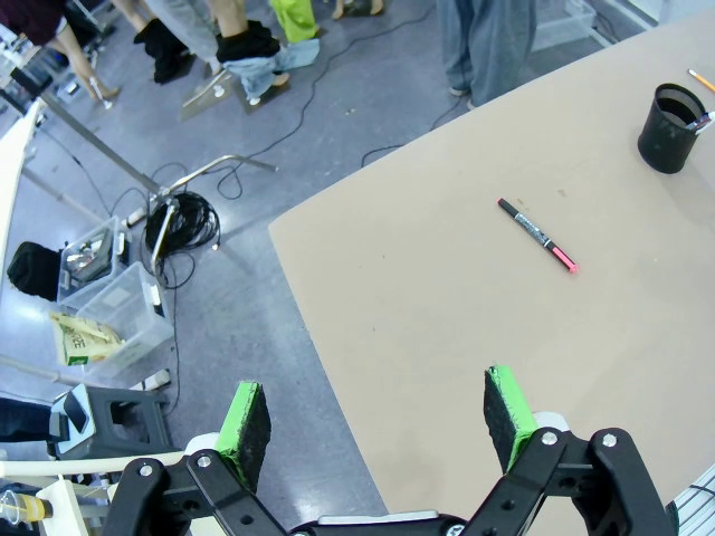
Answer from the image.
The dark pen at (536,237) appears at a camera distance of 0.46 m.
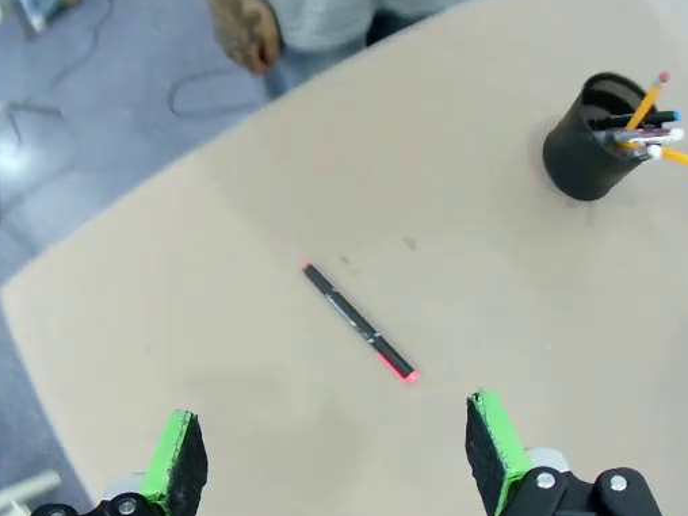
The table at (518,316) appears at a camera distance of 0.40 m.
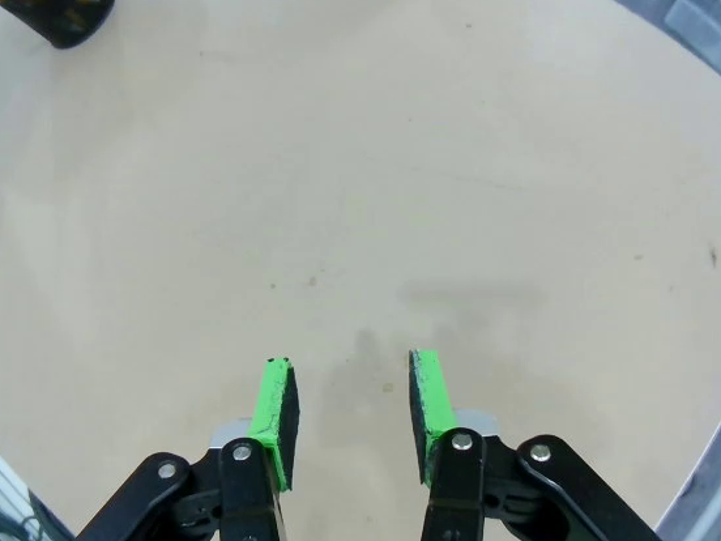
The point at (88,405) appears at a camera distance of 0.31 m.
